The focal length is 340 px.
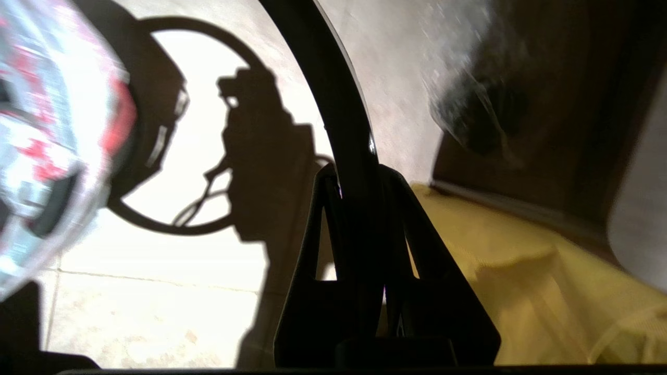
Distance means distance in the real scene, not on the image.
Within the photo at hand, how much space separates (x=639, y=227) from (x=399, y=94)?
0.366 meters

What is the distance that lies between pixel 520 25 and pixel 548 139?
18.4 cm

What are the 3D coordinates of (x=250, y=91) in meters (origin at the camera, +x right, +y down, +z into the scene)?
(-0.115, -0.138, 0.472)

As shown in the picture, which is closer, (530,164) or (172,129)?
(172,129)

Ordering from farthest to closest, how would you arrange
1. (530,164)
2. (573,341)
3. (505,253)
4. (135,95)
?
(530,164), (135,95), (505,253), (573,341)

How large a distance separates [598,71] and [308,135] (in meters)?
0.484

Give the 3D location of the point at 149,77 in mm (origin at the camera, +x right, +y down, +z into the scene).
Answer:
(-238, -147, 435)

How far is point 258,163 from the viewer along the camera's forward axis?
19.54 inches

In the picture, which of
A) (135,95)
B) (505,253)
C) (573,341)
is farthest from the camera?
(135,95)

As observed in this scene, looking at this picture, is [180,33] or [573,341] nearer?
[573,341]

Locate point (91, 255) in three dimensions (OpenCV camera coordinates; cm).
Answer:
(-33.1, 9.1, 46.0)

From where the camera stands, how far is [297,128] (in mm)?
503

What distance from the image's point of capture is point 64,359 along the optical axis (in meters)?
0.478

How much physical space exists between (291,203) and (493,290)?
0.992 ft

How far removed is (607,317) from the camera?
250 millimetres

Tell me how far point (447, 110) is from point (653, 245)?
0.360m

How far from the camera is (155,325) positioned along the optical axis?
1.658 ft

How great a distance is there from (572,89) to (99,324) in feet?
2.634

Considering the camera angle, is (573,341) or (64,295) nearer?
(573,341)

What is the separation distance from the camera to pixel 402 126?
1.797 feet

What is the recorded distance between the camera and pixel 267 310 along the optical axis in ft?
1.811

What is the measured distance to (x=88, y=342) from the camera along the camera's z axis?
48.3 cm

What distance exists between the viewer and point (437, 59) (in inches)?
20.85
